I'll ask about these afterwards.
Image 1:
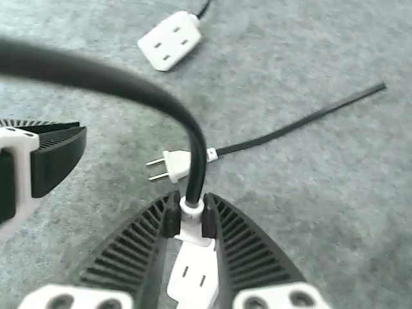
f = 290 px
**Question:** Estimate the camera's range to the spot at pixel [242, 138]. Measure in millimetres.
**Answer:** 249 mm

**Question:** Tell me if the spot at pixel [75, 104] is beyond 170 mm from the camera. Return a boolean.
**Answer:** true

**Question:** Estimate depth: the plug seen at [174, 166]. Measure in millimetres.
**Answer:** 232 mm

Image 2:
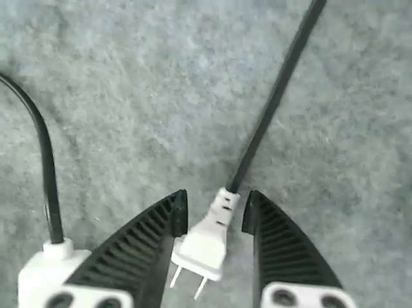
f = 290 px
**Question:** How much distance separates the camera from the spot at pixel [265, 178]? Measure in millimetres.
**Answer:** 146 mm

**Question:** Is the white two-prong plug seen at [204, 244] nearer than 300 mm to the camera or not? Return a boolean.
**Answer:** true

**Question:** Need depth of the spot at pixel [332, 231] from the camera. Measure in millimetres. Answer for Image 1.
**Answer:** 202 mm

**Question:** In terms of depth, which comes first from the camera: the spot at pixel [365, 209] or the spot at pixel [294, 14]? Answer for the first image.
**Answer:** the spot at pixel [365, 209]

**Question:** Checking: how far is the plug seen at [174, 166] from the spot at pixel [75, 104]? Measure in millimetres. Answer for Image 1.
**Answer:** 143 mm

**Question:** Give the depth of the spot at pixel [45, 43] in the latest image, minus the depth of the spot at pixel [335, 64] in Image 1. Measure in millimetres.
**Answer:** -107 mm

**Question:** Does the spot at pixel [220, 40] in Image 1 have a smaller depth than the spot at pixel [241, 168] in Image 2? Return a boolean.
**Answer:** false

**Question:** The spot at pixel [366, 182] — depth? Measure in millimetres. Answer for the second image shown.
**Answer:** 140 mm

